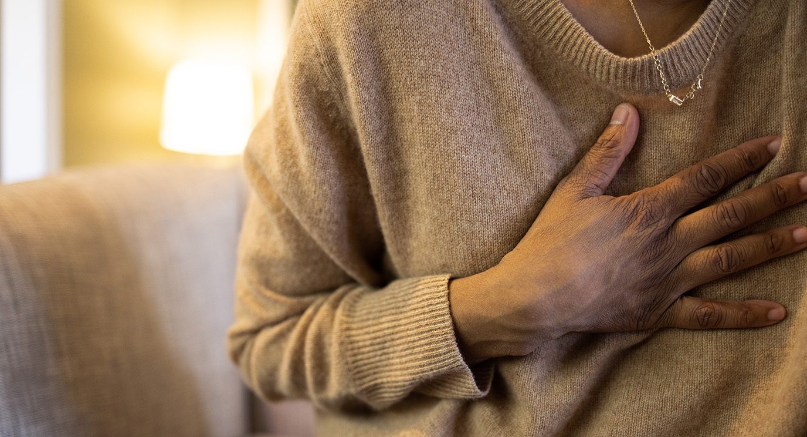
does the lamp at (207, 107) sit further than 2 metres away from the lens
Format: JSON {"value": true}
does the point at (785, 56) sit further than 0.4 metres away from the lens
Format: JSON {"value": true}
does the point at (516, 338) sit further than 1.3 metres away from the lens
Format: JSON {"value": false}
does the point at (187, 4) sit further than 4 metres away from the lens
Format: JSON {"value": false}
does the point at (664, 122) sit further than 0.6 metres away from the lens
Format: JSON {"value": true}
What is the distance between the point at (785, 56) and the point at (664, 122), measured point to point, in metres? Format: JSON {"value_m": 0.108}
